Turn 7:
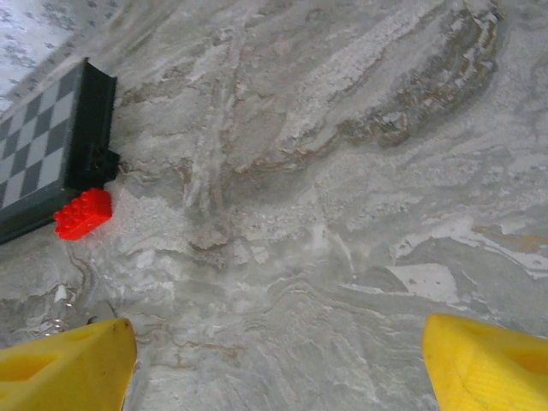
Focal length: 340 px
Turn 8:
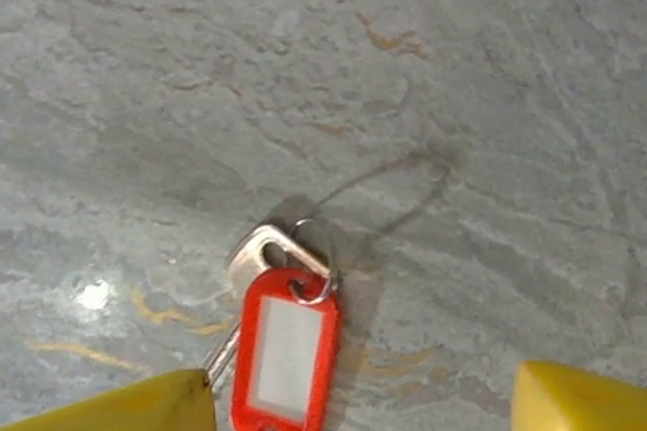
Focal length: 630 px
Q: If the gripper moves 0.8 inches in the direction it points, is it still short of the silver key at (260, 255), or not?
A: yes
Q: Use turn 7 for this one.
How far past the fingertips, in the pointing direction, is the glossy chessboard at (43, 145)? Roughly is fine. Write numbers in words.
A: thirteen inches
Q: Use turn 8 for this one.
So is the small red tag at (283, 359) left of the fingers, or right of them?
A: left
